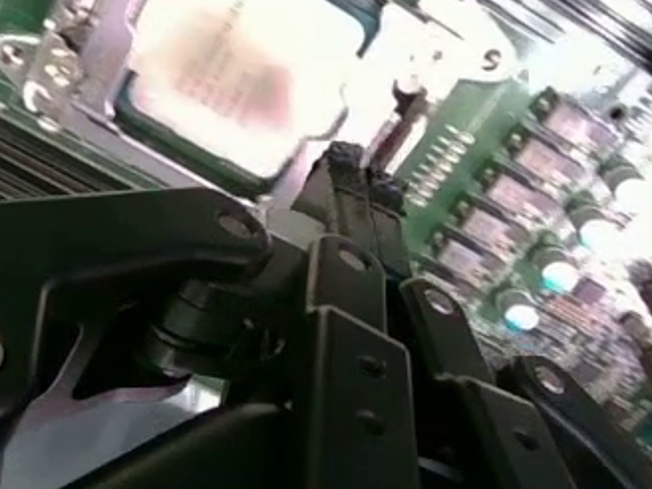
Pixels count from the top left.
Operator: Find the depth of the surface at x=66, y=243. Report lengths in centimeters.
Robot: It's roughly 8.9 centimeters from the lens.
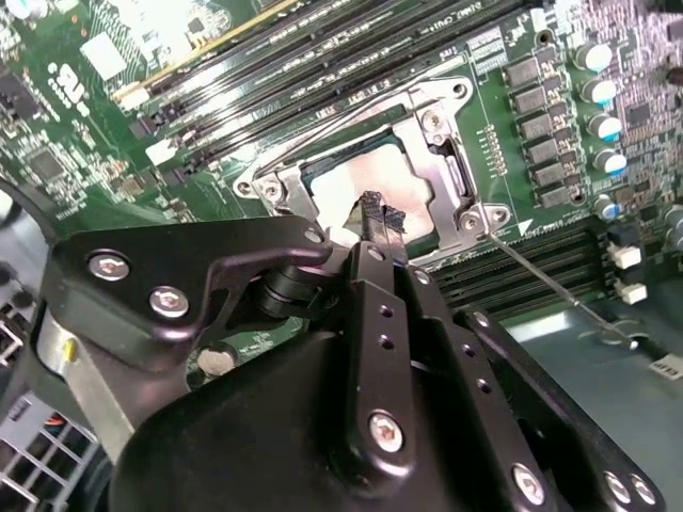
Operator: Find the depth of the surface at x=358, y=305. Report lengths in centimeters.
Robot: It's roughly 9.1 centimeters from the lens.
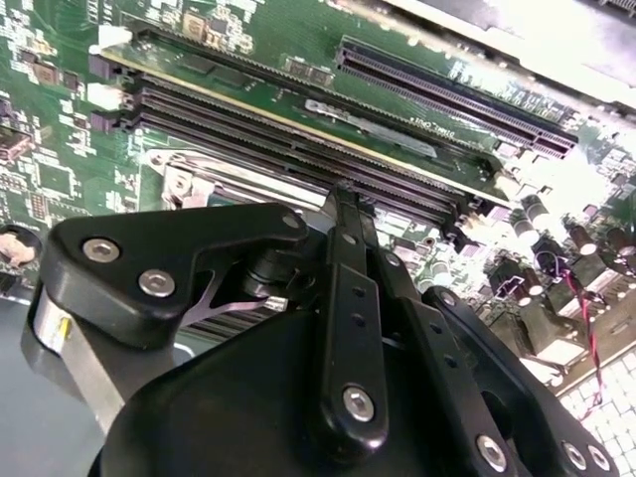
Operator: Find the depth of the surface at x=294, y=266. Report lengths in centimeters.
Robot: It's roughly 10.9 centimeters from the lens.
